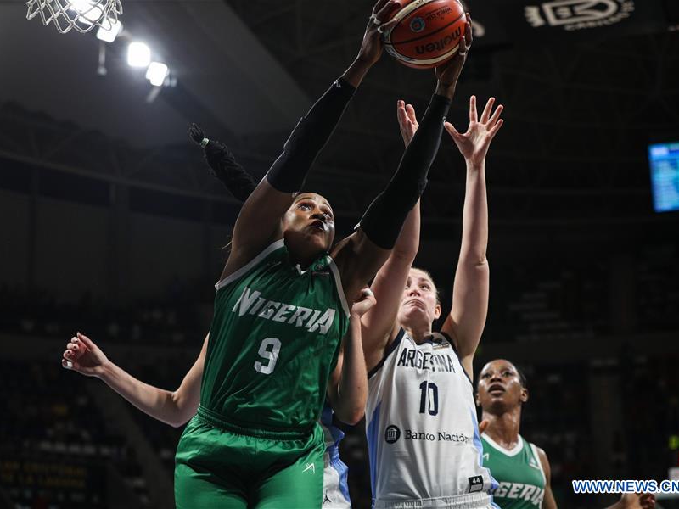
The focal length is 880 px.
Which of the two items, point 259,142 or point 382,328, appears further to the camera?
point 259,142

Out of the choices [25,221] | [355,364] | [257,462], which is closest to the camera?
[257,462]

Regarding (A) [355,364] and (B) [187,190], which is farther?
(B) [187,190]

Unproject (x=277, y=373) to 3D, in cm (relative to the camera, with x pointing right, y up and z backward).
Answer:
(-20, -39, -285)

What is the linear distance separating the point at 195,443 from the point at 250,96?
12.3m

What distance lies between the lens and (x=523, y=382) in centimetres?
545

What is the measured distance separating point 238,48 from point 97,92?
423cm

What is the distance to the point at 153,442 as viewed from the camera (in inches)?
679

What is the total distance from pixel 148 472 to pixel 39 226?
6.25m

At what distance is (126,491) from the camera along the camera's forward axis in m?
14.6

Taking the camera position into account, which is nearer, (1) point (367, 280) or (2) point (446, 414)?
(1) point (367, 280)

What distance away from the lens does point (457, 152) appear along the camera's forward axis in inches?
791

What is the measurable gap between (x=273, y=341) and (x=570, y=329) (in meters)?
19.4

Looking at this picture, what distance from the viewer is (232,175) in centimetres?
354

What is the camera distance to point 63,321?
1832 cm

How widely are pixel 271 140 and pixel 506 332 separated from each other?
7242 millimetres

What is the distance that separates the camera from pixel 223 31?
41.3ft

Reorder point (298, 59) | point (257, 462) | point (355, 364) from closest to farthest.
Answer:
1. point (257, 462)
2. point (355, 364)
3. point (298, 59)

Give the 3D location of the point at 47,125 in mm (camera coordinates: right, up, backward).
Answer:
(-6092, 2679, -18178)

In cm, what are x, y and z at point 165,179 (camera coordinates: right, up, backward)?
(-416, 180, -2096)

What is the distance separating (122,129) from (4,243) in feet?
12.3

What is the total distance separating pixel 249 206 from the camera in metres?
2.91

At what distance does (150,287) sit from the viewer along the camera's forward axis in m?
21.3
